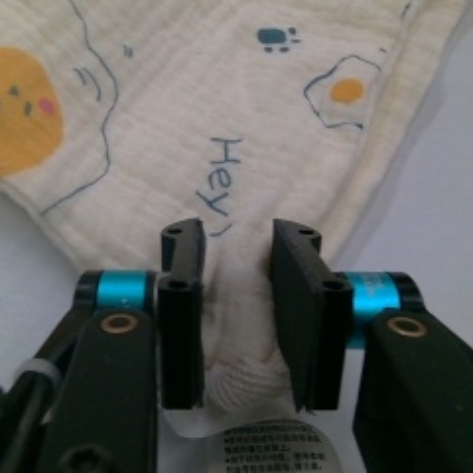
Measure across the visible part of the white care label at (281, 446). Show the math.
Physical span ≈ 2.4 cm
Endpoints: (209, 446), (332, 446)
Span in the image = 332 - 209 = 123 px
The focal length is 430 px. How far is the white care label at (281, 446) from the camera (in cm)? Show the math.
Depth = focal length × physical span / span in the image = 430 × 2.4 / 123 = 8.4 cm
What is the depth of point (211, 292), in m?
0.095
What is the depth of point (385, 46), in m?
0.152
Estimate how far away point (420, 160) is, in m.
0.139
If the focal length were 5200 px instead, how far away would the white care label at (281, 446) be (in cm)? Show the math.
Depth = focal length × physical span / span in the image = 5200 × 2.4 / 123 = 101.5 cm
